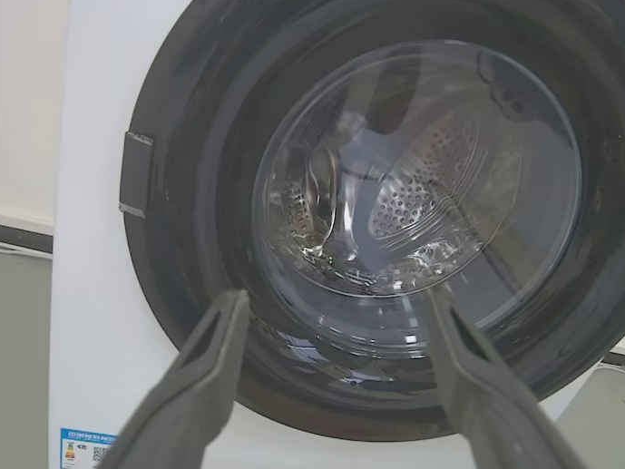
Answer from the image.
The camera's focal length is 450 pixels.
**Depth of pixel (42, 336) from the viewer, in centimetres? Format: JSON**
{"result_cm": 67.1}

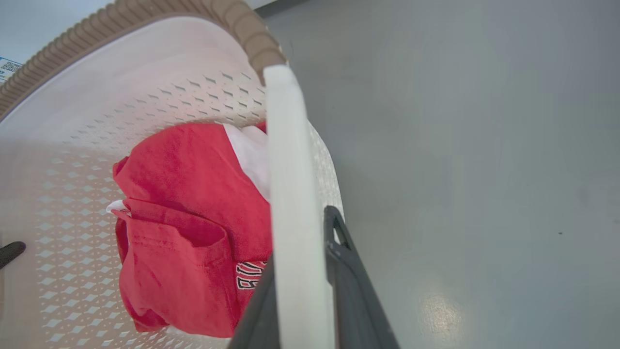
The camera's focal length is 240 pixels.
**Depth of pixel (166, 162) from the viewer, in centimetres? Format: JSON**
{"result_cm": 17.9}

